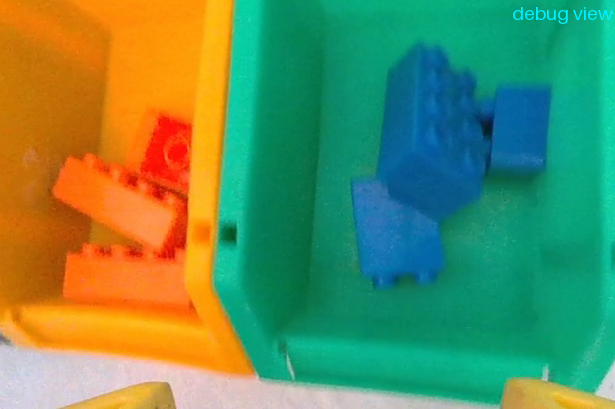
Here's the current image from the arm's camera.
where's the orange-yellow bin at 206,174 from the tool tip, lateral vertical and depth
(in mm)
41 left, 18 up and 78 forward
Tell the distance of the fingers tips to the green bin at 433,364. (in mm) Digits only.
83
